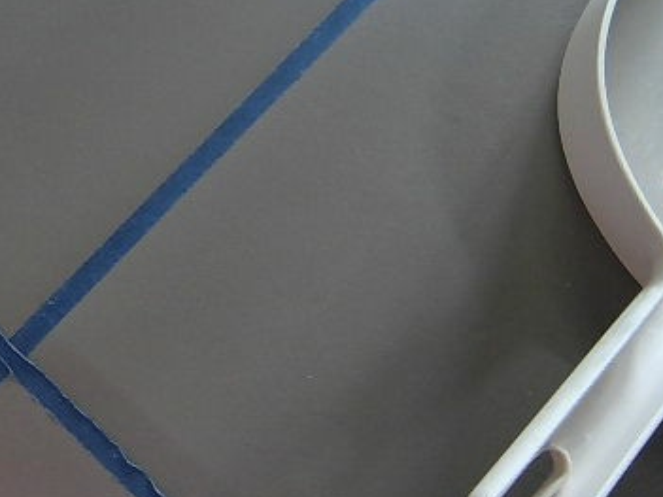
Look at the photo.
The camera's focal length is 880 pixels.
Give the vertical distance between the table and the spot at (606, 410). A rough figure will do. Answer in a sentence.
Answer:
It's 7 cm up.
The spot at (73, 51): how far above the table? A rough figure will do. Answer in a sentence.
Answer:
It's 0 cm up.
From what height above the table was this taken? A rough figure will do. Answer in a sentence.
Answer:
It's 36 cm up.
